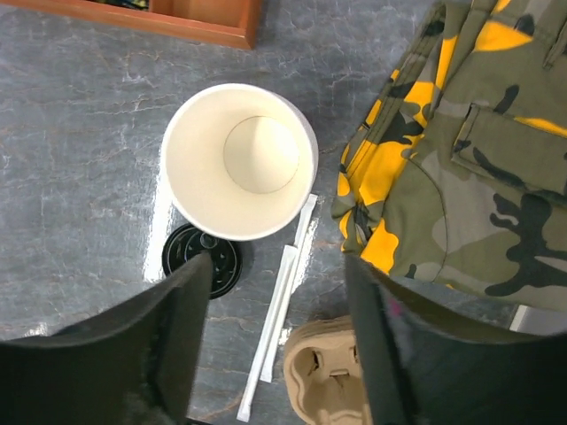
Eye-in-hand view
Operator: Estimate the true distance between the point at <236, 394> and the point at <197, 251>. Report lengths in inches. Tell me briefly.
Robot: The 3D distance between the point at <236, 394> and the point at <197, 251> comes to 7.7 in.
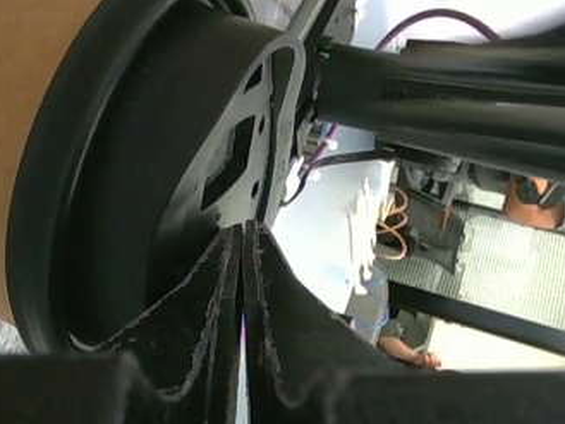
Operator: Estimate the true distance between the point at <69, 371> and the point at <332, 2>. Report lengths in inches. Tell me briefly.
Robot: The 3D distance between the point at <69, 371> and the point at <332, 2> comes to 20.5 in.
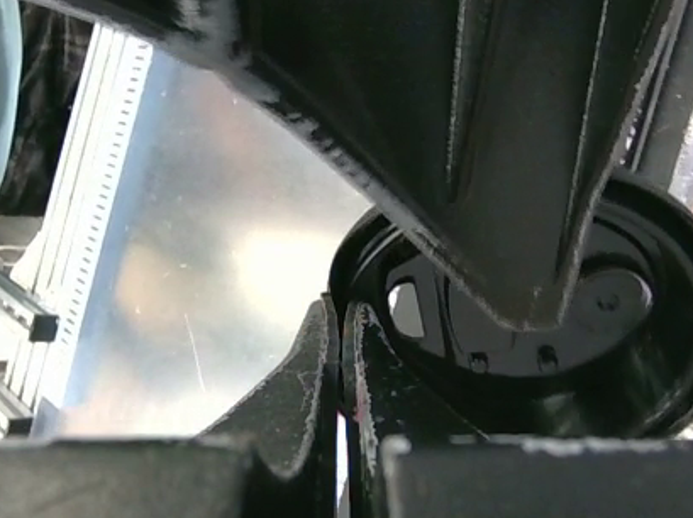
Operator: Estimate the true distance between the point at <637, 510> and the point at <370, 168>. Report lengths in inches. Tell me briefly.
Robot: The 3D distance between the point at <637, 510> and the point at <370, 168> comes to 3.1 in.
